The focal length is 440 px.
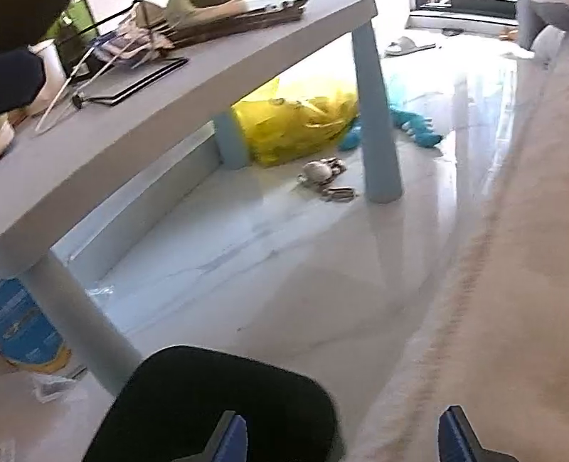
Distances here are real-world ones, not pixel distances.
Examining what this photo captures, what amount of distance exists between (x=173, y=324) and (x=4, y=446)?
1.417 ft

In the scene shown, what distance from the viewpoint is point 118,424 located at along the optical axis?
371mm

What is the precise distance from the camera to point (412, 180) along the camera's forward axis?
3.227ft

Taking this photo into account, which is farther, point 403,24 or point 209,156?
point 403,24

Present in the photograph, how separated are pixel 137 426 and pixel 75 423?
0.41 meters

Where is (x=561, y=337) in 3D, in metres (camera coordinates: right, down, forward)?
(0.110, 0.040, 0.146)

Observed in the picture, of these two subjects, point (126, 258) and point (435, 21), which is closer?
point (126, 258)

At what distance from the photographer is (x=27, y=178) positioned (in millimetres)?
405

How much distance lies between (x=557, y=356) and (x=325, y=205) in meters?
0.85

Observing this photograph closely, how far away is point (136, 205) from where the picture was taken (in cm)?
105.1

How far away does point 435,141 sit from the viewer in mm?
1070

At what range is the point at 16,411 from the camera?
74.6 centimetres

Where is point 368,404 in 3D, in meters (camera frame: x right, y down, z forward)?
(0.120, 0.253, 0.598)

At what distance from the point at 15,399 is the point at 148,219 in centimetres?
54.6

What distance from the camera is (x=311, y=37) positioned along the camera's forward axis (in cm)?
58.0

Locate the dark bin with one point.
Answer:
(208, 414)

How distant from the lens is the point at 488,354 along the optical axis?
15.7 cm

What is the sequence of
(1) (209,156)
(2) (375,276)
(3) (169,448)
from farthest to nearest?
(1) (209,156)
(2) (375,276)
(3) (169,448)
